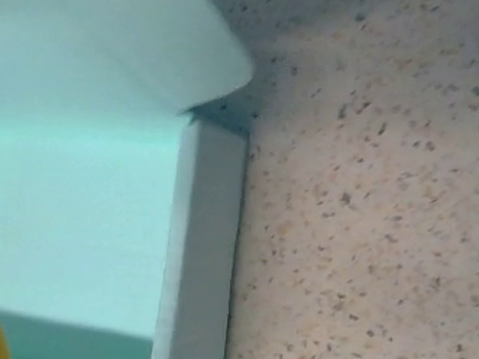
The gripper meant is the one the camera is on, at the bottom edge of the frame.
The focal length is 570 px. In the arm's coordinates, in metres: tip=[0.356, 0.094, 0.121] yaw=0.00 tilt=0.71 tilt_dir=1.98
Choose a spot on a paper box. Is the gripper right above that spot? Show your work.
Paper box: at (55, 200)
Going straight down, the gripper lands at: (389, 295)
Error right in the image ≈ -0.142 m
Error up in the image ≈ 0.037 m
Image right, in the arm's axes = (cos(yaw), sin(yaw)) = (cos(0.00), sin(0.00)) = (1.000, 0.000)
Image up, in the arm's axes = (-sin(yaw), cos(yaw)) = (0.000, 1.000)
Move = error right * image right + error up * image up = -0.142 * (1.000, 0.000) + 0.037 * (0.000, 1.000) = (-0.142, 0.037) m
Target = tip + move = (0.356, 0.094) + (-0.142, 0.037) = (0.214, 0.131) m
Length of the move = sqrt((-0.142)^2 + 0.037^2) = 0.147 m
Lined up (within 0.02 m)? 0.147 >= 0.02, so no
